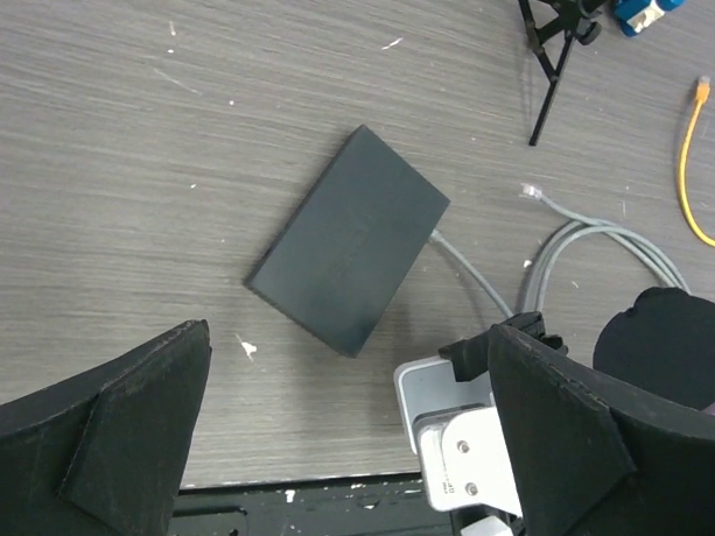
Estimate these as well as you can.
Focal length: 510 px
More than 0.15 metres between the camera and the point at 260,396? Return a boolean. true
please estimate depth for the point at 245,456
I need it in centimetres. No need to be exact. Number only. 37
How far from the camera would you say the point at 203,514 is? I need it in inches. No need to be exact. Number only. 14
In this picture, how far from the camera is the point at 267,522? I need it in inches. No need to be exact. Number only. 15
